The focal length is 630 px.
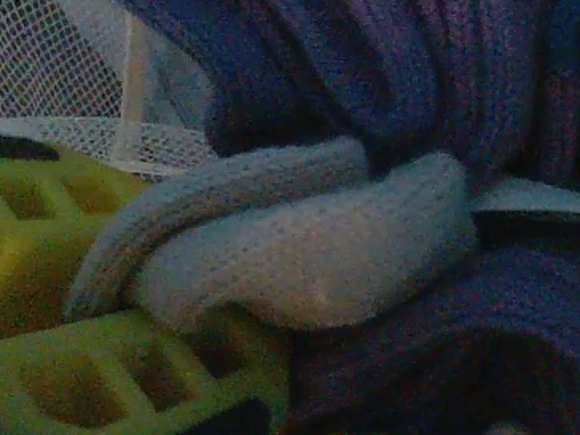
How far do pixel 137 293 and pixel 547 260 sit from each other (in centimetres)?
5.1

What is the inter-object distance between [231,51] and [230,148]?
0.014 metres

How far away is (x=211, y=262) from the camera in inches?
2.93

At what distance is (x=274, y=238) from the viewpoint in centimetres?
7.3

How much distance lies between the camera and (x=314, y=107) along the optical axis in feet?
0.286

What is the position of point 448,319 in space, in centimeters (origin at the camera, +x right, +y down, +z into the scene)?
(1.9, 1.2, 7.3)

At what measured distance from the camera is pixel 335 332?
0.082 m

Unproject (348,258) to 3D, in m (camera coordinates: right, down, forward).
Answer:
(0.007, 0.005, 0.072)

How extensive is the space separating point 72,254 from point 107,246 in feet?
0.036

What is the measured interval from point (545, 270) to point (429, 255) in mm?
14

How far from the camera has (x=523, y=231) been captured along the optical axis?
0.081 meters

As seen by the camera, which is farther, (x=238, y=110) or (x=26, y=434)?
(x=238, y=110)

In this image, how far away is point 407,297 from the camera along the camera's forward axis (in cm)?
7.6

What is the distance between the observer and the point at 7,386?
65 millimetres

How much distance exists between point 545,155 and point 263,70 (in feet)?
0.134

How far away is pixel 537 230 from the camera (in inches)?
3.14

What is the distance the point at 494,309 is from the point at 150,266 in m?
0.042

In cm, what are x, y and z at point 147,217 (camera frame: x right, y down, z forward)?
(-1.7, 0.0, 7.8)

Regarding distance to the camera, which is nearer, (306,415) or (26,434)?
(26,434)

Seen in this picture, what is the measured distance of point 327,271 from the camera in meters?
0.072
